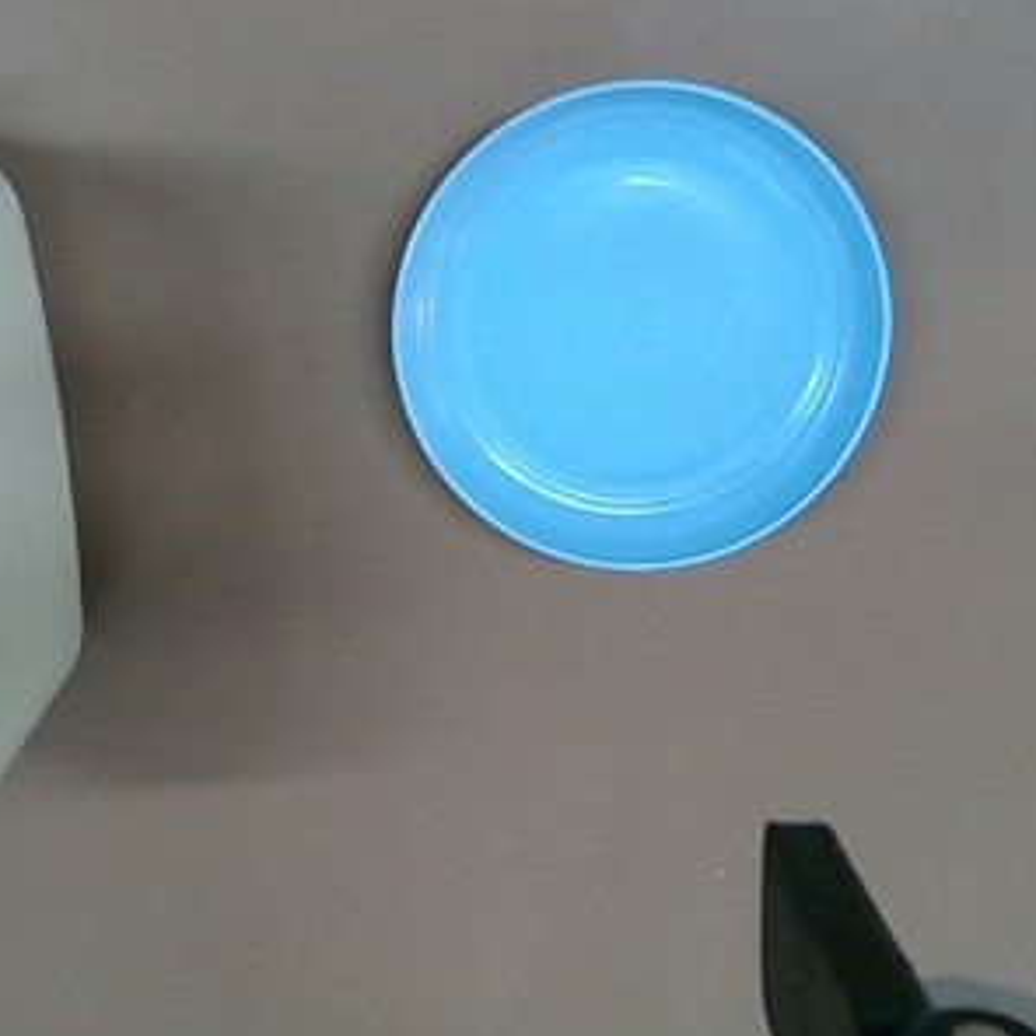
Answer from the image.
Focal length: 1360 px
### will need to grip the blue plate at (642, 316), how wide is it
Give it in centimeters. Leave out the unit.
20.0

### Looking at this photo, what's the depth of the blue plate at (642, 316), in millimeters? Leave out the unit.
558

